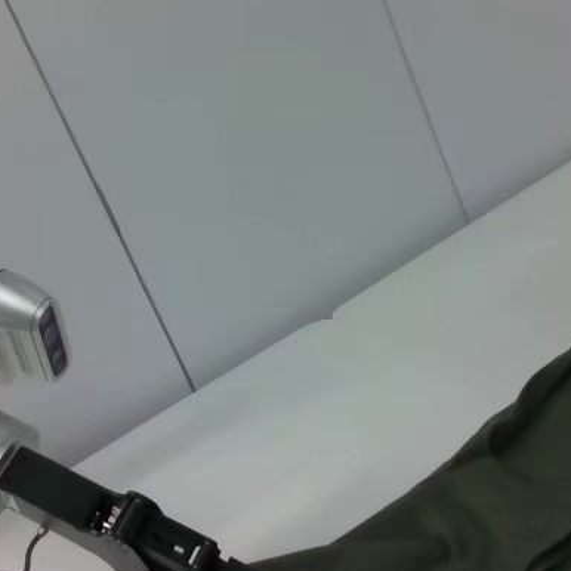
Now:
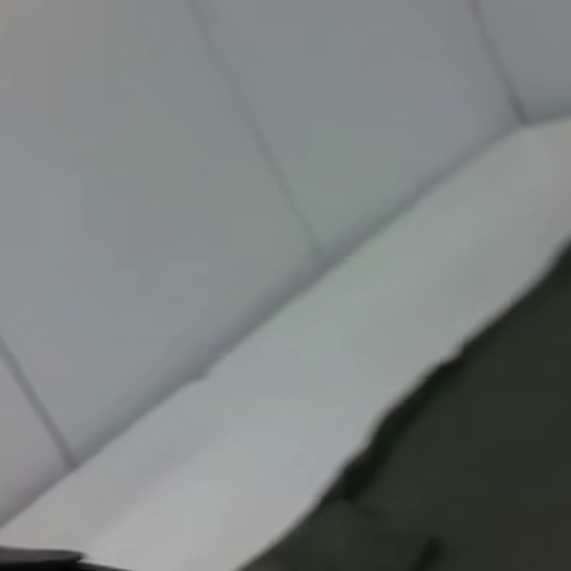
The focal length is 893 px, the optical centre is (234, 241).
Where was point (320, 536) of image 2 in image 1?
[462, 490]
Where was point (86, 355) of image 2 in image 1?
[214, 286]
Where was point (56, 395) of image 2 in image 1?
[182, 323]
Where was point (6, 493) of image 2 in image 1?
[127, 412]
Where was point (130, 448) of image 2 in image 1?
[252, 383]
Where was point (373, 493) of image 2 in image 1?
[521, 454]
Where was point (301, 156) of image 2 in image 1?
[452, 103]
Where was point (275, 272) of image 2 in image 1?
[412, 223]
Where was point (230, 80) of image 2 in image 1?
[386, 17]
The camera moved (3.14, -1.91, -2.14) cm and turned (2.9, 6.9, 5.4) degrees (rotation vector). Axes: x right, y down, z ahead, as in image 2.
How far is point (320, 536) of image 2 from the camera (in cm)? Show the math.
Match in image 1: (462, 490)
Lens distortion: small
With the camera's turn undone = (462, 490) rotated by (-2.9, -6.9, -5.4) degrees = (377, 515)
Parallax in x = 377 - 320 = 57 px
Pixels from centre = 377 - 234 = 143 px
Depth = (focal length * move right - pixels from centre * move ahead) / parallax = (893 * 3.14 - 143 * (-2.14)) / 57 = (2804.02 - (-306.02)) / 57 = 3110.04 / 57 = 54.6 cm
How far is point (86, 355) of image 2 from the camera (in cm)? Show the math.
Match in image 1: (214, 286)
Lens distortion: small
With the camera's turn undone = (214, 286) rotated by (-2.9, -6.9, -5.4) degrees = (112, 339)
Parallax in x = 112 - 86 = 26 px
Pixels from centre = 112 - 234 = -122 px
Depth = (focal length * move right - pixels from centre * move ahead) / parallax = (893 * 3.14 - (-122) * (-2.14)) / 26 = (2804.02 - 261.08) / 26 = 2542.94 / 26 = 97.8 cm
